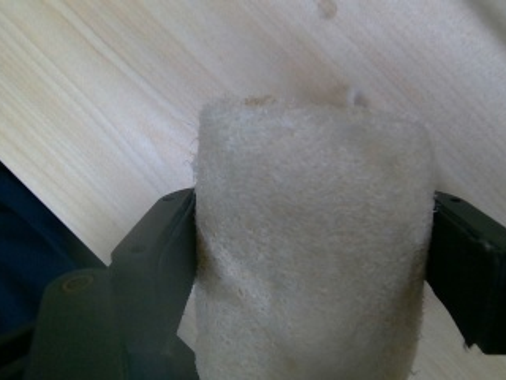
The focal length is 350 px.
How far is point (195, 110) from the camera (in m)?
0.13
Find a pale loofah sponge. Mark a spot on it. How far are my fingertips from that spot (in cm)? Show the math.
Where the fingertips would meet: at (303, 209), depth ~ 11.2 cm
Pale loofah sponge: at (315, 189), depth ~ 6.9 cm
Ahead = object depth - fingertip depth = 6.9 - 11.2 = -4.3 cm
Right of the fingertips ~ -0.1 cm
Down from the fingertips ~ -0.7 cm
Total distance = sqrt(ahead**2 + right**2 + down**2) = sqrt((-4.3)**2 + (-0.1)**2 + (-0.7)**2) = 4.4 cm
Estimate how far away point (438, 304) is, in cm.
13.0
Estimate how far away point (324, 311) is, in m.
0.07
